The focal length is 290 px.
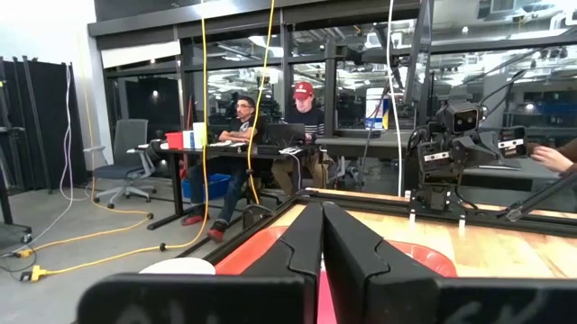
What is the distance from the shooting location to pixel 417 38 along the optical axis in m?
1.043

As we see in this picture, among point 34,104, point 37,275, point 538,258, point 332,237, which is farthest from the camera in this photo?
point 34,104

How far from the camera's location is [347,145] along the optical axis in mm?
1115

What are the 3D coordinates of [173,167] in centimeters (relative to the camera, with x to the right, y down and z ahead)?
(-119.4, 3.0, 295.4)

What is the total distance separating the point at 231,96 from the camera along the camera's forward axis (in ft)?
12.704

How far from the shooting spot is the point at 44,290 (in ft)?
5.993

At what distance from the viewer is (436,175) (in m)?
0.686

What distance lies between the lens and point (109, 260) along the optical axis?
2.177 m

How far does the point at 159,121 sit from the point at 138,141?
0.713 metres

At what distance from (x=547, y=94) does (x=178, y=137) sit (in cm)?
376.2

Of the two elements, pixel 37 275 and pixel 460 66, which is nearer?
pixel 37 275

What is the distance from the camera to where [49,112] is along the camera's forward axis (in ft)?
12.313

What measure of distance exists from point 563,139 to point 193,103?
432.8 cm

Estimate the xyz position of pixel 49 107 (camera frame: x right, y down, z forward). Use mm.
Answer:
(-3151, -748, 3751)

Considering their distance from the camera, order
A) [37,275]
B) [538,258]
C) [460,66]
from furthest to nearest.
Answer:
1. [460,66]
2. [37,275]
3. [538,258]

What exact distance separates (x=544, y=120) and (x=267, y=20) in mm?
3279

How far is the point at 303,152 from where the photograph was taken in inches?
86.69

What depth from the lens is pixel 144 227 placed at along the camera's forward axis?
109.24 inches

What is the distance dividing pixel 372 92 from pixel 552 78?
2.931 metres

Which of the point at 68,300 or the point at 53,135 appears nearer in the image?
the point at 68,300

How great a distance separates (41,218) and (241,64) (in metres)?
2.821

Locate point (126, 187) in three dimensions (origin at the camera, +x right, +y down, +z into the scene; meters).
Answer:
(-2.047, 0.284, 3.607)

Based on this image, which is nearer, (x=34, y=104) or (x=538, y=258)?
(x=538, y=258)
